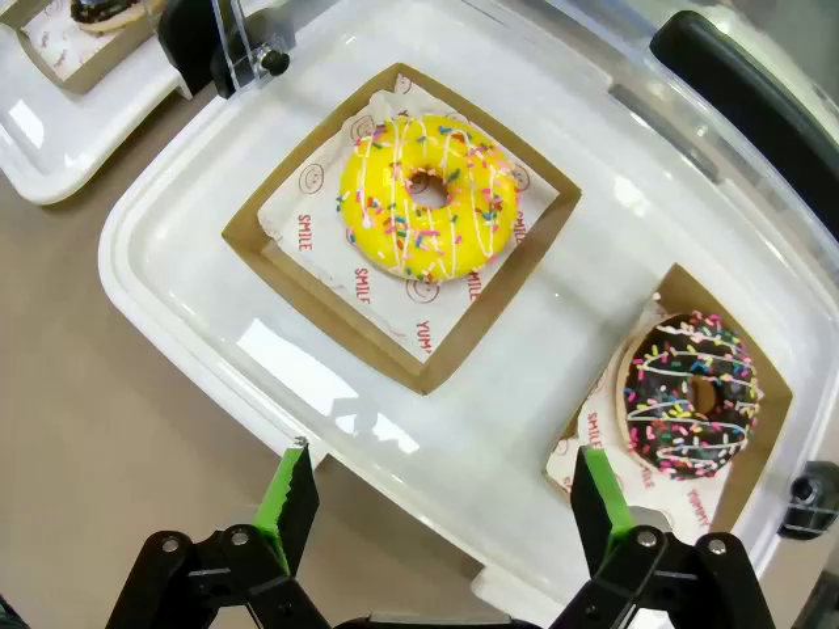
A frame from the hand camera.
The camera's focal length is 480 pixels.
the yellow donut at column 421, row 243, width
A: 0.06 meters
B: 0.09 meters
B
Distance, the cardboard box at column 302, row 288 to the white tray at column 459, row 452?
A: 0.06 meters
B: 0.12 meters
B
